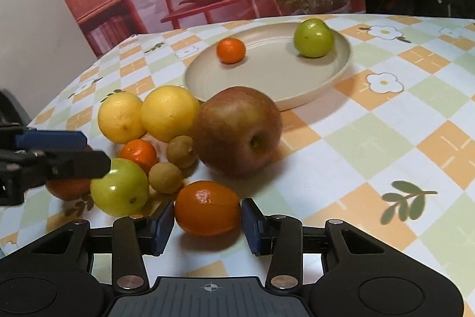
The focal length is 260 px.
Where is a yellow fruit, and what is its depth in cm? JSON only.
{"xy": [170, 110], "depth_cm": 22.7}
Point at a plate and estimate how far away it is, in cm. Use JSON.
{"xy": [273, 67], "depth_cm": 29.7}
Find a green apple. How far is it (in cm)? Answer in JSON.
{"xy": [314, 40], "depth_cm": 26.1}
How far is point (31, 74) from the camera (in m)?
1.095
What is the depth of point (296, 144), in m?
0.206
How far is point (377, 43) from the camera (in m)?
0.276
